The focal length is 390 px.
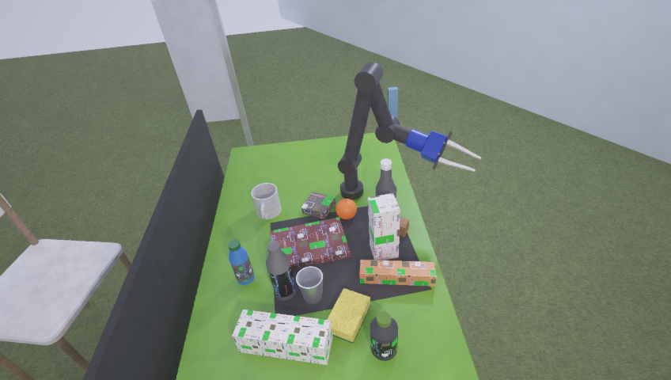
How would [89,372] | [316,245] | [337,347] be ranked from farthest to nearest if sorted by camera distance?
[316,245]
[337,347]
[89,372]

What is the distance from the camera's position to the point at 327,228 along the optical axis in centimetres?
117.0

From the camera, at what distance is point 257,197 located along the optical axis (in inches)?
50.08

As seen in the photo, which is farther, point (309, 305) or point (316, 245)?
point (316, 245)

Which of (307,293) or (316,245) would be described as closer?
(307,293)

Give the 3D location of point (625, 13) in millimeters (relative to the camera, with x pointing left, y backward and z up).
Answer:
(-1675, -2261, 1017)

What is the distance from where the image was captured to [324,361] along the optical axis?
863 millimetres

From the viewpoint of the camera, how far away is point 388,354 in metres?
0.852

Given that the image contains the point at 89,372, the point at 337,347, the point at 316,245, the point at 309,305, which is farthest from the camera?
the point at 316,245

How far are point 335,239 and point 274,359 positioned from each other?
367mm

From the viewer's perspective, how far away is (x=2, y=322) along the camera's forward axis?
1355 millimetres

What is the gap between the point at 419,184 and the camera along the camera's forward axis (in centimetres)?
245.1

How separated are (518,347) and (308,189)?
109.8 cm

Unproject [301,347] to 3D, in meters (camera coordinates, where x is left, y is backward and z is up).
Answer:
(0.072, -0.842, -0.340)

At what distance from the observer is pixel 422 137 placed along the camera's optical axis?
1.100 metres

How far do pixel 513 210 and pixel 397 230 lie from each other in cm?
146.7

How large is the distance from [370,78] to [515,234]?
1.480 metres

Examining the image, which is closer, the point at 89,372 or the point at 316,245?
the point at 89,372

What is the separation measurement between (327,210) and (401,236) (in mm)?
245

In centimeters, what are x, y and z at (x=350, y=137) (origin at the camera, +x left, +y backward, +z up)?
(-4.3, -114.9, 15.4)

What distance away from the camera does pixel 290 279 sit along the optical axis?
0.976m

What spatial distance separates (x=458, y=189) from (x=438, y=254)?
547 millimetres

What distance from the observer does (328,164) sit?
1456 mm
